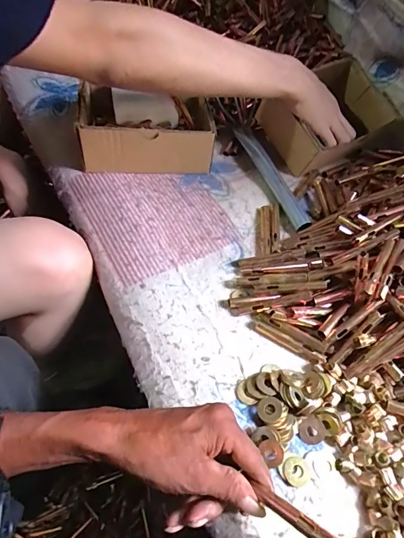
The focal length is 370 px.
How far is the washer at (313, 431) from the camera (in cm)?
36.3
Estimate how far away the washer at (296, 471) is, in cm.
33.8
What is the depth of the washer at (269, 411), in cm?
36.1
